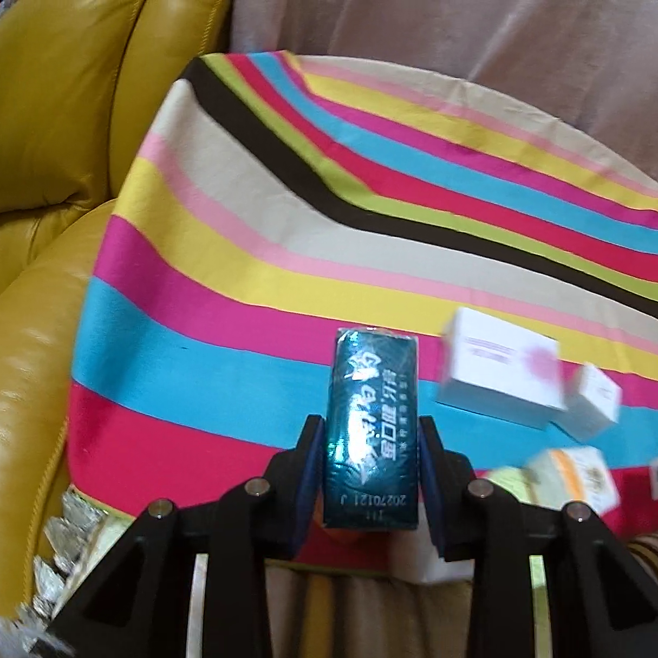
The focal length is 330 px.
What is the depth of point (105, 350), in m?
0.153
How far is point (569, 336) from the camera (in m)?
0.288
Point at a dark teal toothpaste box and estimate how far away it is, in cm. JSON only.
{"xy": [375, 379], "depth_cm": 10.9}
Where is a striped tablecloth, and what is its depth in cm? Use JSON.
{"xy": [312, 260], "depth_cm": 27.6}
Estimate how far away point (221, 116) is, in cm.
21.5
